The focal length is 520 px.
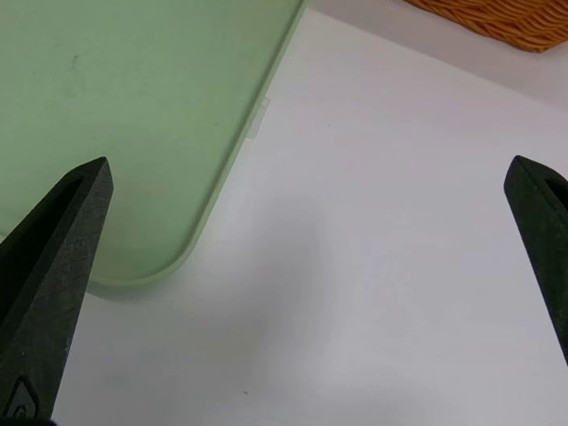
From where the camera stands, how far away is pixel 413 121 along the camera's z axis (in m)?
0.320

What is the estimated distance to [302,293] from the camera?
0.852 ft

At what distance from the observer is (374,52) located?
33.8 cm

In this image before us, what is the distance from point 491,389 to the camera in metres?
0.259

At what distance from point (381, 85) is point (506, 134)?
8.5 centimetres

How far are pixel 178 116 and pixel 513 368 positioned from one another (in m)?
0.220

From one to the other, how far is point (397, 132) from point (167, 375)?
0.623ft

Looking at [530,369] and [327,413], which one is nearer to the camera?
[327,413]

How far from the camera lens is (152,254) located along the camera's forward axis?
251mm

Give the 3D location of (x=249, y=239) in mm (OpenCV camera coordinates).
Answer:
(-18, 13, 266)

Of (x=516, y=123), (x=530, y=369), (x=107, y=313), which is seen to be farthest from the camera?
(x=516, y=123)

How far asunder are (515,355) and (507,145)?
130 millimetres

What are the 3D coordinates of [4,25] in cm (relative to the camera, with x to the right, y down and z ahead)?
(-16.2, -10.9, 28.7)

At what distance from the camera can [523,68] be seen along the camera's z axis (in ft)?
1.179

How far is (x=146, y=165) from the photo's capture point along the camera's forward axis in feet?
0.884

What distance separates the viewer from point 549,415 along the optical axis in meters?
0.260

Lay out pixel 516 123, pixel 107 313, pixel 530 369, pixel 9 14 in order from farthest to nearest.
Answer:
1. pixel 516 123
2. pixel 9 14
3. pixel 530 369
4. pixel 107 313

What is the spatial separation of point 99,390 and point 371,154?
19.0cm

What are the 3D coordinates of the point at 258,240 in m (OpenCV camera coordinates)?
(-0.014, 0.014, 0.267)

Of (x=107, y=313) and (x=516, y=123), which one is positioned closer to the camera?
(x=107, y=313)

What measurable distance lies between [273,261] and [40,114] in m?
0.147

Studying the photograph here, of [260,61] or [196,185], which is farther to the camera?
[260,61]

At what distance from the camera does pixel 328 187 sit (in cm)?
28.8
